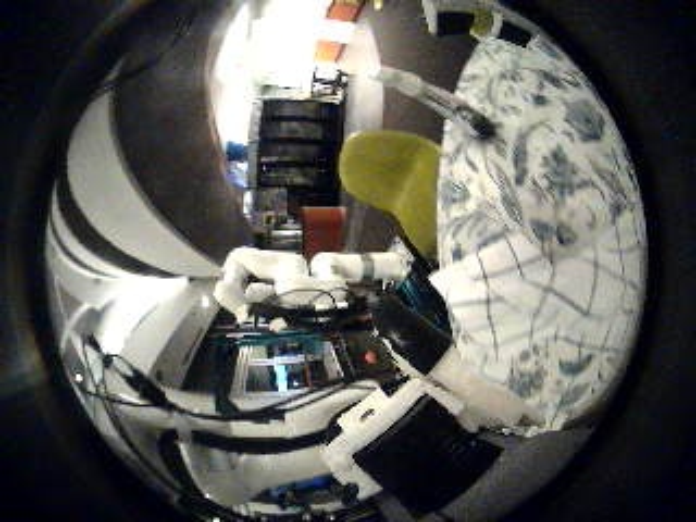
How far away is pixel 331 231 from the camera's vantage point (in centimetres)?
316.6

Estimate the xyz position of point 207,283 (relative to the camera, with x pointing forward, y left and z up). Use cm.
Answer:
(427.8, 440.9, -83.7)

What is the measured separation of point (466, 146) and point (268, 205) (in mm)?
4211

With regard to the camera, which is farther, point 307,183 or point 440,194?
point 307,183

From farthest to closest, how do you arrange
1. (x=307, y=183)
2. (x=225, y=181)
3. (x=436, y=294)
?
(x=307, y=183) > (x=225, y=181) > (x=436, y=294)

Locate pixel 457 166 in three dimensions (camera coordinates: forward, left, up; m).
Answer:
(0.285, -0.240, 0.197)

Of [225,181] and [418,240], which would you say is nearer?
[418,240]

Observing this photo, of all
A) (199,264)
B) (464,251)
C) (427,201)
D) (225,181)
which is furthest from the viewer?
(225,181)

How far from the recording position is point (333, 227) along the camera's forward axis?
3138mm

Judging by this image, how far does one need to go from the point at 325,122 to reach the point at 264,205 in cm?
237.6

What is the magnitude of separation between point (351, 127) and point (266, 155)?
184.3 cm

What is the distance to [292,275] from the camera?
1.398ft

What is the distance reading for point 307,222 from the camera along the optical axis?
2.919 meters

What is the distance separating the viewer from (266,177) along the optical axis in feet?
10.417

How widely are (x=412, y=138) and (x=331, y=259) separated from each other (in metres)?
0.706

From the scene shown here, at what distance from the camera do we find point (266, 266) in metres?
0.443

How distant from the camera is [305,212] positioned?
291.8cm

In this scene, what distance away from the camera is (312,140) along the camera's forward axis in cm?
302.1

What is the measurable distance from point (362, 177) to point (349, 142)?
204 millimetres

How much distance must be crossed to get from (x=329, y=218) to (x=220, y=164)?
236.5 cm

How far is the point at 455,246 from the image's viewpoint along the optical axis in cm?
32.1

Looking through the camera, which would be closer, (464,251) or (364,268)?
(464,251)

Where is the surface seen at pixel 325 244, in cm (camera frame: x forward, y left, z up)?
(326.9, 41.5, 25.6)
